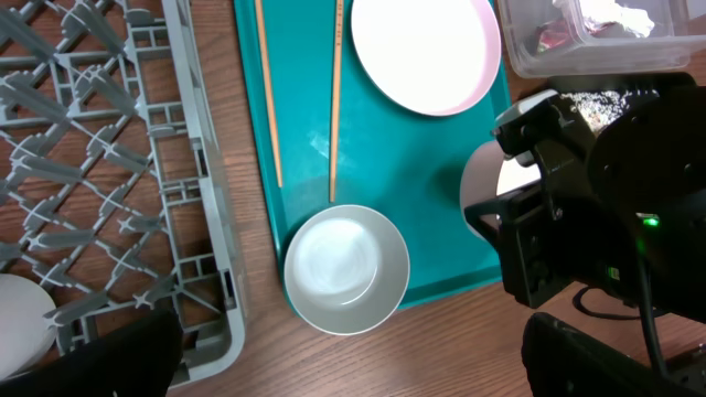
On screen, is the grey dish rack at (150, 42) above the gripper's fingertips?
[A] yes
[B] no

[A] yes

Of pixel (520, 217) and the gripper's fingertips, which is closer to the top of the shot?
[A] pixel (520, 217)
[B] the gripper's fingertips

[A] pixel (520, 217)

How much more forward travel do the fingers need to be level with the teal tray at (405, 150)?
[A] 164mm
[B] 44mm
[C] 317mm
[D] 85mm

[C] 317mm

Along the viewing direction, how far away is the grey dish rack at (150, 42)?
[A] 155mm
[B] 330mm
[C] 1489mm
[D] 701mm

[B] 330mm

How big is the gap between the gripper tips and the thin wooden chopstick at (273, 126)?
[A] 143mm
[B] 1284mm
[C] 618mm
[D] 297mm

[D] 297mm

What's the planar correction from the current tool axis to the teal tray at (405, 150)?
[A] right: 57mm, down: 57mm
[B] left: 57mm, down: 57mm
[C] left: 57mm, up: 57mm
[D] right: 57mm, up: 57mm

[A] right: 57mm, down: 57mm

